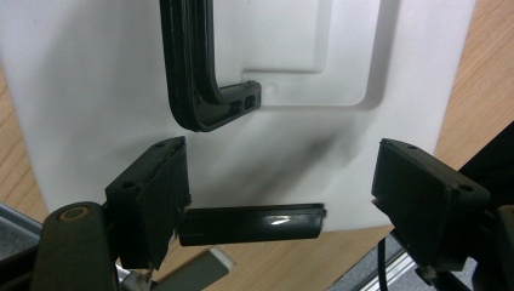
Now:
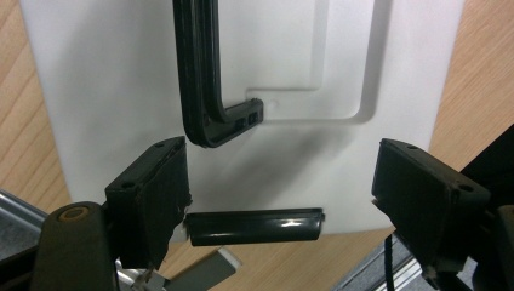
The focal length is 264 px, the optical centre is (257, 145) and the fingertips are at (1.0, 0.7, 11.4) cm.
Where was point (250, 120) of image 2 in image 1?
[247, 104]
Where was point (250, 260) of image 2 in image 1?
[244, 259]
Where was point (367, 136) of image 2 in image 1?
[373, 125]
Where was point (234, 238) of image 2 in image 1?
[230, 236]
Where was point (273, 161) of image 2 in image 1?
[271, 153]
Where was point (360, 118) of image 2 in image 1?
[366, 104]
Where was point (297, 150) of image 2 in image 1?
[298, 141]
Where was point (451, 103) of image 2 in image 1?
[458, 92]
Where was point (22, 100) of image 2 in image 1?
out of view
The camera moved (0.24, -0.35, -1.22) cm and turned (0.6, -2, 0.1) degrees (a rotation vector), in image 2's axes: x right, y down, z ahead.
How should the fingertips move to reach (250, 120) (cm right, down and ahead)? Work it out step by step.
In image 1: (247, 104)
Lens distortion: small
With the camera's turn undone = (247, 104) rotated by (-0.6, 2, -0.1) degrees = (256, 107)
Parallax in y = 107 − 120 = -13 px
Pixels from centre = 107 − 145 = -38 px
Depth = (focal length × move down − pixels from centre × move ahead) / parallax = (264 × (-0.35) − (-38) × (-1.22)) / (-13) = (-92.4 − 46.36) / (-13) = -138.76 / (-13) = 10.7 cm
Right of the camera = (x − centre x) × depth / focal length = (250 − 257) × 10.7 / 264 = -0.3 cm
Down from the camera = (y − centre y) × depth / focal length = (120 − 145) × 10.7 / 264 = -1.0 cm
Offset = (right, down, depth) − fingertips = (-0.3, -1.0, 10.7) − (1.0, 0.7, 11.4) = (-1.3, -1.7, -0.7) cm
Between the fingers? no
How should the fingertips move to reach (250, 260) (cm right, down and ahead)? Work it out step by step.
In image 1: (244, 259)
Lens distortion: small
With the camera's turn undone = (244, 259) rotated by (-0.6, 2, -0.1) degrees = (253, 262)
Parallax in x = 253 − 250 = 3 px, too small to triangulate
Estimated depth ≈ 17.4 cm
Right of the camera = (x − centre x) × depth / focal length = (250 − 257) × 17.4 / 264 = -0.5 cm
Down from the camera = (y − centre y) × depth / focal length = (260 − 145) × 17.4 / 264 = 7.6 cm
Offset = (right, down, depth) − fingertips = (-0.5, 7.6, 17.4) − (1.0, 0.7, 11.4) = (-1.5, 6.9, 6.0) cm
Between the fingers? no
